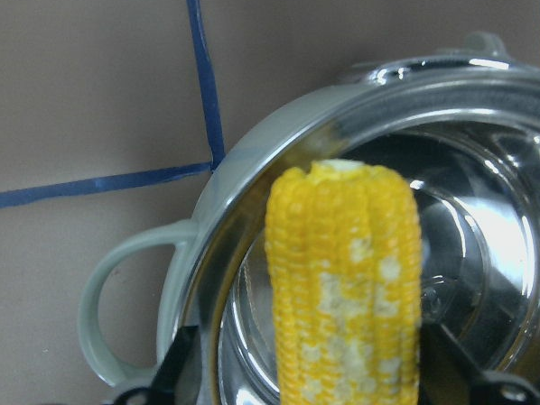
[request] What's the left-right separation from the fingertips to the corn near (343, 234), in centimeters?
[reply] The left-right offset of the corn with respect to the end effector is 1.0 centimeters to the right.
[request] please estimate depth for the corn
(in centimeters)
[reply] From the lens, the corn is about 13.7 centimeters away.
[request] Relative to the claw's center line in the wrist camera, how far up or down is the corn, in centimeters?
[reply] To bring the jaws onto the corn vertically in the wrist view, the gripper should travel 4.5 centimeters up.
